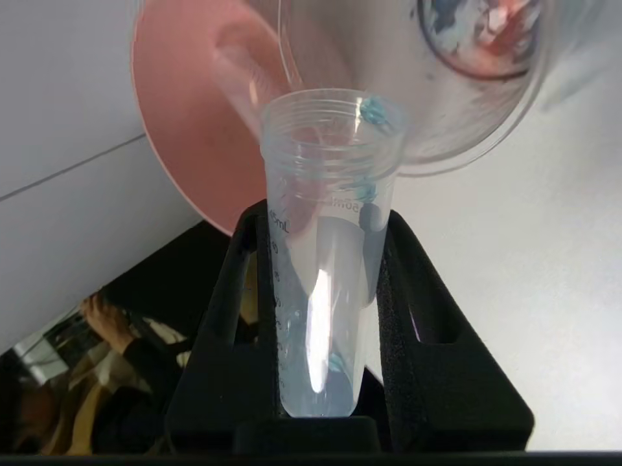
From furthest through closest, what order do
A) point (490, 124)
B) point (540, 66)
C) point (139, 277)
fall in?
1. point (139, 277)
2. point (490, 124)
3. point (540, 66)

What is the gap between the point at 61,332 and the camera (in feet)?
6.892

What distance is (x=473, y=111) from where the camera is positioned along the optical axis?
0.219m

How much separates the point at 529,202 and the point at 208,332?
0.201m

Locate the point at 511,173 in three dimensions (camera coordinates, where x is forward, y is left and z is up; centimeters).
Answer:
(22.4, -10.5, 3.1)

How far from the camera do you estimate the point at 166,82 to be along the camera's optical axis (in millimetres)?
265

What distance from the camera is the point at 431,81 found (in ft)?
0.734

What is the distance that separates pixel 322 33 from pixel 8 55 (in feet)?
0.639

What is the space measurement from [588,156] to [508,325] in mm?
123

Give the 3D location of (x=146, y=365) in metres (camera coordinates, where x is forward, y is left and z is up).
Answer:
(1.016, 0.408, -0.329)

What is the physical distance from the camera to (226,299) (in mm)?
92

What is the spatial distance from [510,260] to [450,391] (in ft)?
0.671

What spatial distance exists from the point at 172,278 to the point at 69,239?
57.8 cm

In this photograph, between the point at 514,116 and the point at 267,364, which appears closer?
the point at 267,364

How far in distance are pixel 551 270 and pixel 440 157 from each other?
0.088 m

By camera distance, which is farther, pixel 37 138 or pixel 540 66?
pixel 37 138

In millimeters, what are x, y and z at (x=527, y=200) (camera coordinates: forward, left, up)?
(227, -114, 17)

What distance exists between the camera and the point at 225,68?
273mm

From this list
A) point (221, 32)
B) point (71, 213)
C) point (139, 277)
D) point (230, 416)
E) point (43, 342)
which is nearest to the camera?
point (230, 416)

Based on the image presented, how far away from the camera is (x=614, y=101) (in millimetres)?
183

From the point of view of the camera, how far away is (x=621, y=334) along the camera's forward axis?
23.4 cm

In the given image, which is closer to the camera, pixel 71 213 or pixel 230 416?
pixel 230 416

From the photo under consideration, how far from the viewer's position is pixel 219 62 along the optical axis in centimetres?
27.2
